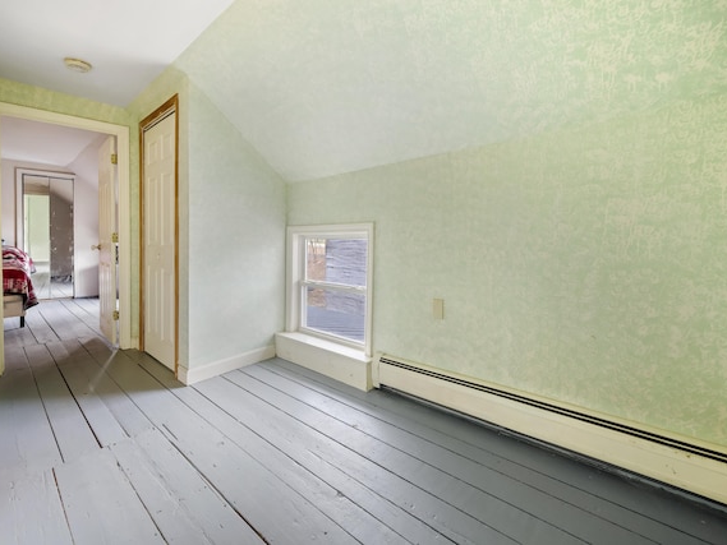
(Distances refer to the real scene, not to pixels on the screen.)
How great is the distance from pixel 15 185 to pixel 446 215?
23.9 feet

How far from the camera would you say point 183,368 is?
255cm

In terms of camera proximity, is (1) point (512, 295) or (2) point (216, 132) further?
(2) point (216, 132)

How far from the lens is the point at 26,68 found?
250 centimetres

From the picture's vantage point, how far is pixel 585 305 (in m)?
1.67

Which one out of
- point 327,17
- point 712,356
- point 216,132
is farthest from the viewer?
point 216,132

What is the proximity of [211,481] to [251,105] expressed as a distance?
233cm

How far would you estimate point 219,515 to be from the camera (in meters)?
1.35

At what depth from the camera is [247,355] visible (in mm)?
2901

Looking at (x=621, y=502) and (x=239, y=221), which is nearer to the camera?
(x=621, y=502)

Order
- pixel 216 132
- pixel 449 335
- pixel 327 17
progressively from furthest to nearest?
pixel 216 132
pixel 449 335
pixel 327 17

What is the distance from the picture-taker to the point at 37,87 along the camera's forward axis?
2794 millimetres

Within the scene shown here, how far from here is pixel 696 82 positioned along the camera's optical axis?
4.39ft

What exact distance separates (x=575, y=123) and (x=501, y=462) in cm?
166

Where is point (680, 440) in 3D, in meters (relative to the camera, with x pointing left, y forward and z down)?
(-1.33, 1.45, 0.71)

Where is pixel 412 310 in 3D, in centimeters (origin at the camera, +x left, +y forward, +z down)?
(-33, 233, 26)

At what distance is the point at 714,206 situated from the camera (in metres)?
1.37

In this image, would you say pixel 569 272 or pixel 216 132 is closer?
pixel 569 272

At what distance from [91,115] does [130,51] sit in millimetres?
1174

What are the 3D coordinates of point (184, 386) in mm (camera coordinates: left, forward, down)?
(1295, 2503, 823)

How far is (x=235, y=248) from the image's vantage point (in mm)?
2777

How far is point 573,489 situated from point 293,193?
277 centimetres

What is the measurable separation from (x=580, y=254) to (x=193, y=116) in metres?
2.62
